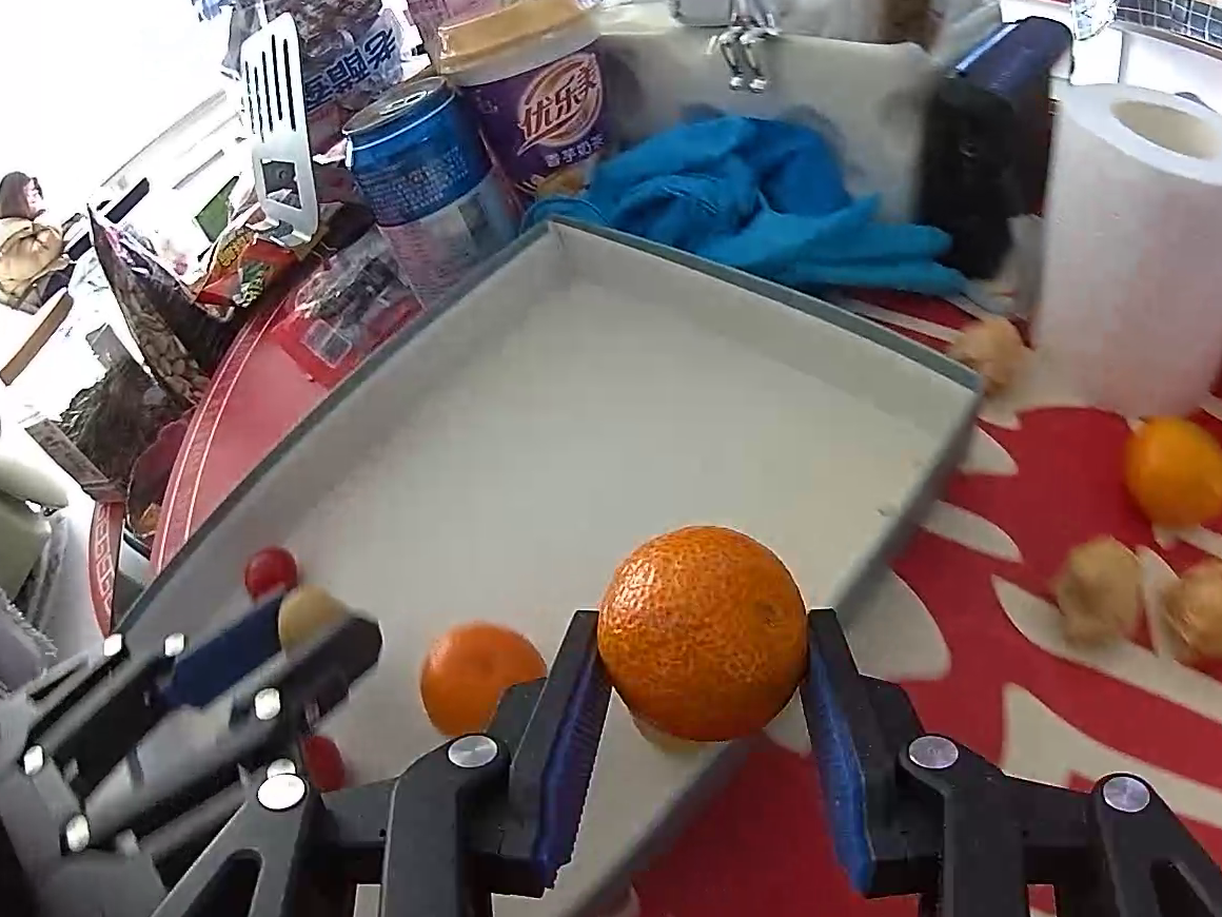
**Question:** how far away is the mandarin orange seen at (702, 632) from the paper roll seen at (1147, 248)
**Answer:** 167 millimetres

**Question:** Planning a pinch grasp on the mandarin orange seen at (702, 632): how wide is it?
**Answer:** 35 millimetres

